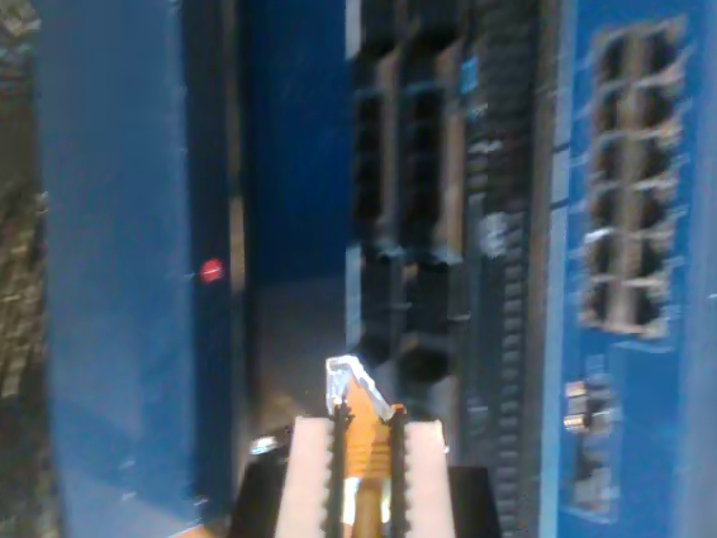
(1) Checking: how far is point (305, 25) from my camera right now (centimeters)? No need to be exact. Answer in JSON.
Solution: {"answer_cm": 32}
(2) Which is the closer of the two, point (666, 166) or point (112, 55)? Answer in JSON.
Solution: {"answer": "point (666, 166)"}
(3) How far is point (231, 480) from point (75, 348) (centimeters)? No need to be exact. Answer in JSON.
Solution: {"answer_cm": 10}
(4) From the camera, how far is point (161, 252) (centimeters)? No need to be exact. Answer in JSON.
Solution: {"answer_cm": 39}
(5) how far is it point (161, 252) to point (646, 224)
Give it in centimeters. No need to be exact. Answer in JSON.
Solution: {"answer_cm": 25}
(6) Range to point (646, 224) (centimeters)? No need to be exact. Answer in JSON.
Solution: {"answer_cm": 21}
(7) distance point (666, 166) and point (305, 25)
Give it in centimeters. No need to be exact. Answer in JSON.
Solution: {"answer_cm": 17}
